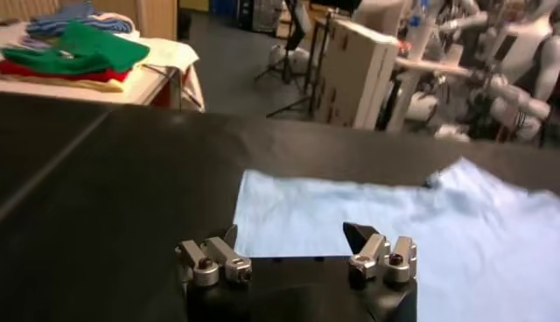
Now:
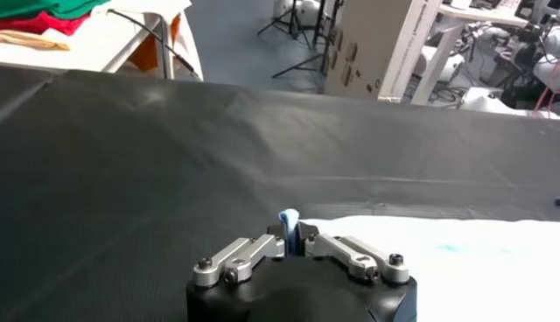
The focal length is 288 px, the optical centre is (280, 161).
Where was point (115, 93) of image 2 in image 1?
[155, 119]
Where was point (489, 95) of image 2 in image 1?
[457, 131]
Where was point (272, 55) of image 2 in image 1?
[266, 97]
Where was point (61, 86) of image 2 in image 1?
[121, 114]
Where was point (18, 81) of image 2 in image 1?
[95, 111]
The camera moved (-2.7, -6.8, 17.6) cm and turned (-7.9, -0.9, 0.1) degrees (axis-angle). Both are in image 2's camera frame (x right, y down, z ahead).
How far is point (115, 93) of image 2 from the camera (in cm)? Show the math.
Match in image 1: (155, 119)
Lens distortion: small
Without the rotation = (155, 119) rotated by (7.9, 0.9, -0.1) degrees = (157, 78)
Shift in x = 157 - 115 = 42 px
Pixels from centre = 157 - 280 = -123 px
Depth = (focal length × move right - pixels from centre × move ahead) / shift = (288 × (-2.7) - (-123) × 17.6) / 42 = (-777.6 - (-2164.8)) / 42 = 1387.2 / 42 = 33.0 cm
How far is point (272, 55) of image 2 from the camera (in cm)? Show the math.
Match in image 1: (266, 97)
Lens distortion: small
Without the rotation = (266, 97) rotated by (7.9, 0.9, -0.1) degrees = (270, 54)
Shift in x = 270 - 272 = -2 px, too small to triangulate
Depth by eye ≈ 258.0 cm
